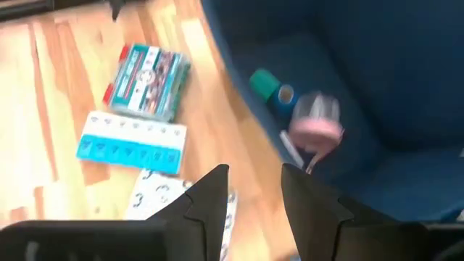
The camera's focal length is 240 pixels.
**If objects in the photo were listed from top to bottom, which of the pink round disc or the teal roll would come earlier?**
the teal roll

**If a marble started at the pink round disc and rolled straight toward the right edge of the photo, would it cross the photo's centre line?**
no

**Suppose the pink round disc is slid to the left in the camera's view while the gripper stays still. Relative to the gripper, is the pink round disc moving toward it or away from it?**
toward it

**Is nudging the teal roll to the right in the camera frame the way to close the gap between it and the gripper?**
no

